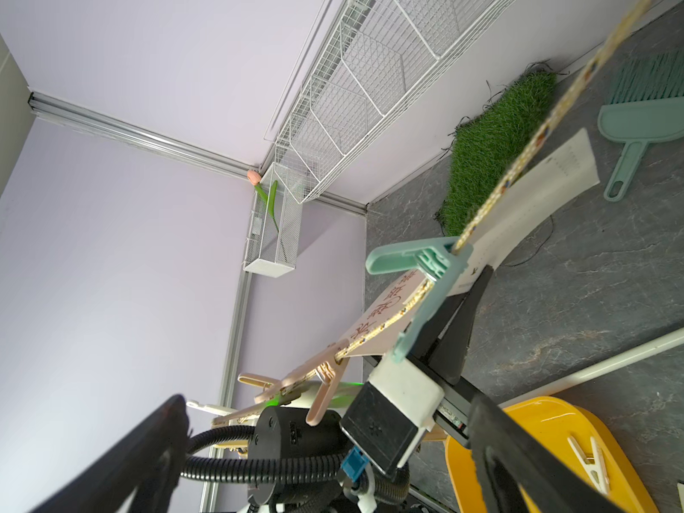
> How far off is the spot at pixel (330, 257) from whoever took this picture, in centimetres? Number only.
97.2
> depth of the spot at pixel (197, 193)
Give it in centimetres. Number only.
80.9
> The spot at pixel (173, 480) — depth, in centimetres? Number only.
8.8
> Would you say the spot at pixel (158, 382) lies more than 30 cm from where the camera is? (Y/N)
Y.
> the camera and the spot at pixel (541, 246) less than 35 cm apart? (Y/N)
N.
